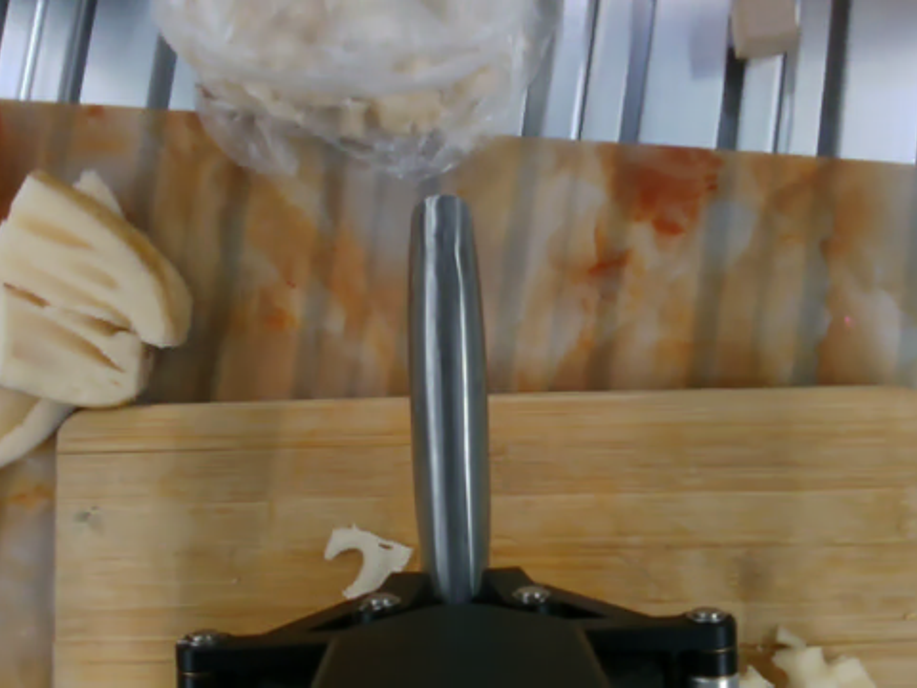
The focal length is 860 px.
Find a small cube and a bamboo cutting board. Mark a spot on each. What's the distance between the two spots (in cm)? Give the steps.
Small cube: at (768, 39), depth ≈ 34.6 cm
Bamboo cutting board: at (734, 499), depth ≈ 32.8 cm
Gap across the image ≈ 18.2 cm
Depth gap = 34.6 - 32.8 = 1.8 cm
Distance = sqrt(gap across the image^2 + depth gap^2) = sqrt(18.2^2 + 1.8^2) = 18.3 cm
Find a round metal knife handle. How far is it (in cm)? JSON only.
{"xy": [446, 295], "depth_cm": 16.1}
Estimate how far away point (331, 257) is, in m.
0.364
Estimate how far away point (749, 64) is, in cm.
36.2
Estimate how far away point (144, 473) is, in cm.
34.2
